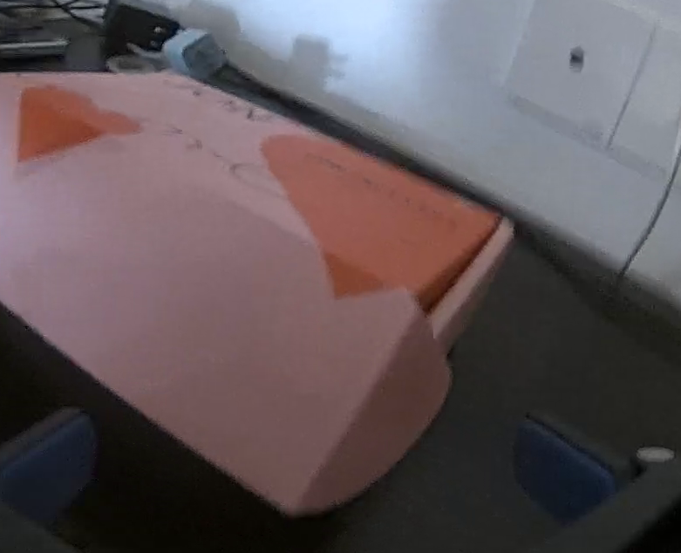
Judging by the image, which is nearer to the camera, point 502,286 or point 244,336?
point 244,336

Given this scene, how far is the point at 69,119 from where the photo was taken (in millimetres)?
159

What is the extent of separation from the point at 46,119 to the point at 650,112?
0.362 m

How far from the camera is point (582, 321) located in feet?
1.075

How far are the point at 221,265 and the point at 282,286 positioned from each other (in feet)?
0.050

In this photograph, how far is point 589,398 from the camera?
269 millimetres

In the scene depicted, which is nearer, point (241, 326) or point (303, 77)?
point (241, 326)

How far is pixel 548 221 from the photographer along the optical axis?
0.432 m

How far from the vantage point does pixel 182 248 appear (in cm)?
14.6

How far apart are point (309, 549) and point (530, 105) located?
1.141ft

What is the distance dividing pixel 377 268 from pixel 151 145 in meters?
0.067

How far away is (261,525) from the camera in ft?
0.561

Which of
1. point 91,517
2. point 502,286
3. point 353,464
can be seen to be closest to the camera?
point 353,464

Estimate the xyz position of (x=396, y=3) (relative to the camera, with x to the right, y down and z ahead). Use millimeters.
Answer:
(44, -203, 454)

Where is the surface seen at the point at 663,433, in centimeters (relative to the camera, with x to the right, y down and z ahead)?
(14.8, 7.1, 26.3)

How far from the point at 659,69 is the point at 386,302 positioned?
13.06 inches

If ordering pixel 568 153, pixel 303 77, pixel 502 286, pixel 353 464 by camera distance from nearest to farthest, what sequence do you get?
pixel 353 464 < pixel 502 286 < pixel 568 153 < pixel 303 77

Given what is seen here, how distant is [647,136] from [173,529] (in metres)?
0.366

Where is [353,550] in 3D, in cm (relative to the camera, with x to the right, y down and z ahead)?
(0.4, 7.8, 17.3)

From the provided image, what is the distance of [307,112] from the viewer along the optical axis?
1.543 ft

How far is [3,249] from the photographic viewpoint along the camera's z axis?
14.9cm

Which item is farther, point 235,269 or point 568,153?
point 568,153

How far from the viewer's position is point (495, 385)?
0.258 metres
